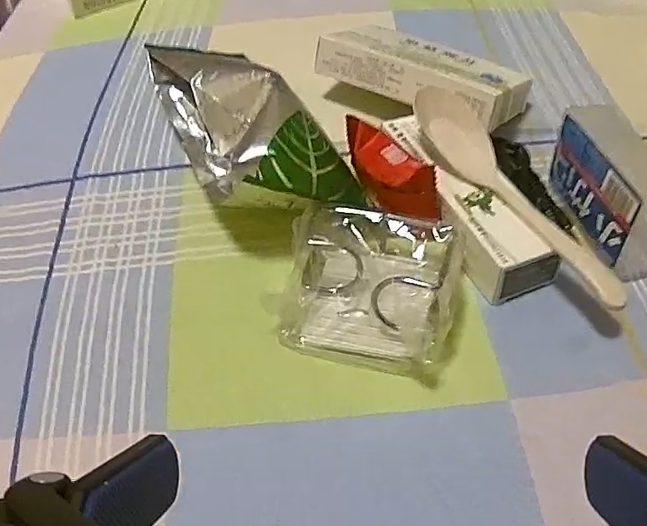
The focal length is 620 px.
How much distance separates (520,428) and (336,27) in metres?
0.344

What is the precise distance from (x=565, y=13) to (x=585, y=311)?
0.322m

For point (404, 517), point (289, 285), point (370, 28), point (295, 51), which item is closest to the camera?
point (404, 517)

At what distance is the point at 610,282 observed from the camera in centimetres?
25.8

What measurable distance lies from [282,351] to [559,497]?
0.447ft

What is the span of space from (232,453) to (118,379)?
0.219 feet

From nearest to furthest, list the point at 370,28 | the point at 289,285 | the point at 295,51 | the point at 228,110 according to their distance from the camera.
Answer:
the point at 289,285
the point at 228,110
the point at 370,28
the point at 295,51

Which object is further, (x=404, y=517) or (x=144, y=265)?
(x=144, y=265)

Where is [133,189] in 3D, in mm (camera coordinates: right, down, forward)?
(-113, -44, 356)

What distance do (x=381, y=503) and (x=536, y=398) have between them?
3.23 inches

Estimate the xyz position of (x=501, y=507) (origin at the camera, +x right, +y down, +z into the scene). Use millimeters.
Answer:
(68, 95, 224)

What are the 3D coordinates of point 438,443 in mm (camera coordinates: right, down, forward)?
(46, 74, 244)

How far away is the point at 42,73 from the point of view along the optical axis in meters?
0.449

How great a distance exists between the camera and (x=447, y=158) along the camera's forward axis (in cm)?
31.4

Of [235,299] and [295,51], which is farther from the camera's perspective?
[295,51]

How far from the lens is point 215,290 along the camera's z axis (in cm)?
30.5

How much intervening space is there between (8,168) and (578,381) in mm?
364

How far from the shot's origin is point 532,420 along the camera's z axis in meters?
0.248

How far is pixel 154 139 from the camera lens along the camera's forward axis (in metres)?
0.384

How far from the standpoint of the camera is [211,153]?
33.4cm

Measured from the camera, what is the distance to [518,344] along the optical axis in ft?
0.897

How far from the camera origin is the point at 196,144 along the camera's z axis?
0.346m

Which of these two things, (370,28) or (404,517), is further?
(370,28)
